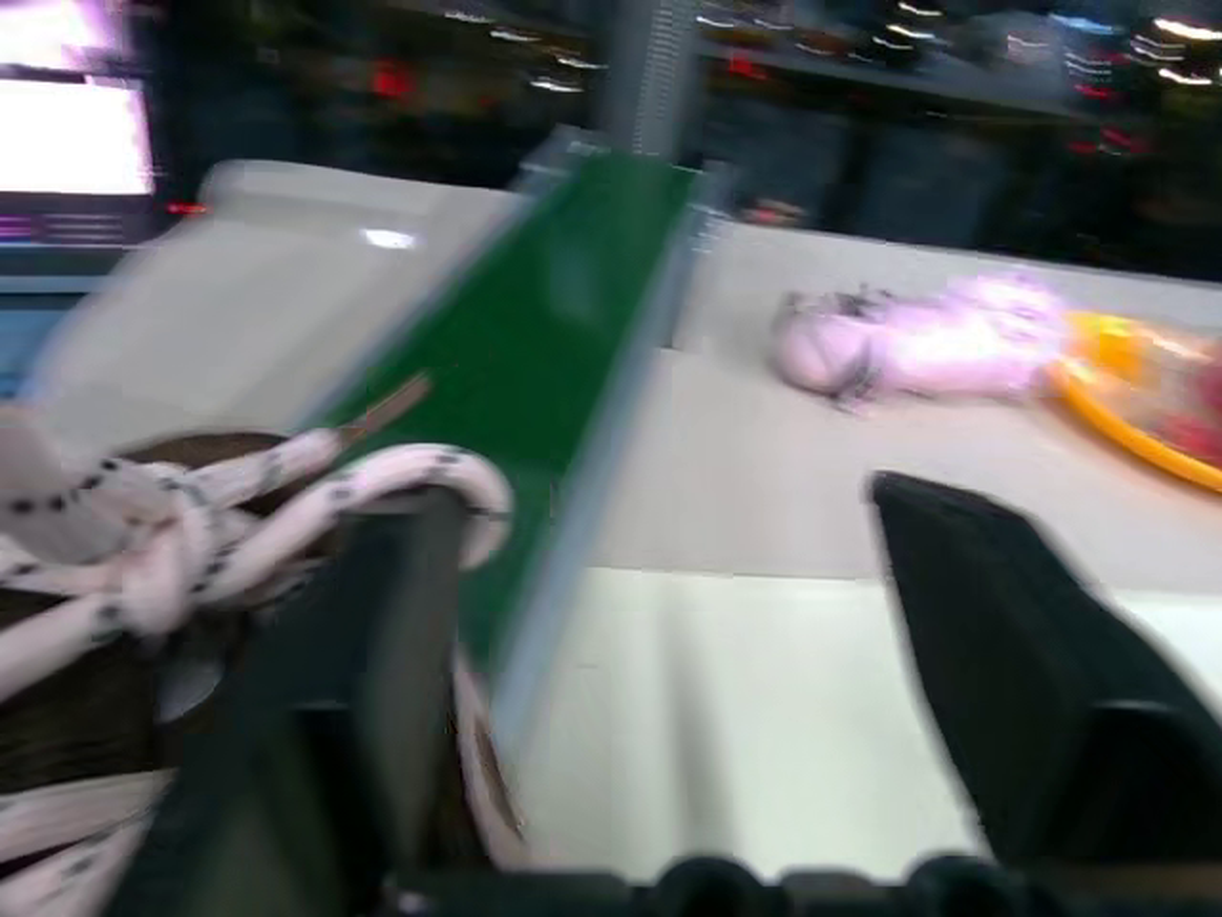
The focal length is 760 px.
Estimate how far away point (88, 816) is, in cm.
7.9
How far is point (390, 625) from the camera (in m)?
0.069
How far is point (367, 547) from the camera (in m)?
0.079
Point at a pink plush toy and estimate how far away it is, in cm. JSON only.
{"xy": [982, 339], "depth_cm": 36.2}
